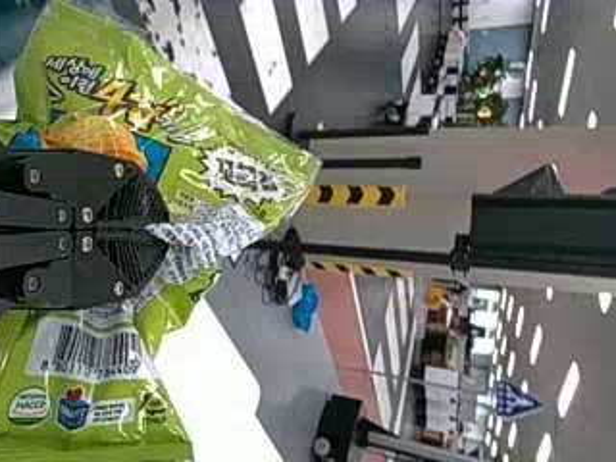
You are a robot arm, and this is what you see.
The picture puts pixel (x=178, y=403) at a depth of 0.68 m.
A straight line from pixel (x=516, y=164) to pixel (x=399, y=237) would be 0.80 m long.
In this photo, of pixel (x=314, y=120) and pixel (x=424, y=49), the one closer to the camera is pixel (x=314, y=120).
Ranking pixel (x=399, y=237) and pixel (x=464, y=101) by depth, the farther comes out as pixel (x=464, y=101).
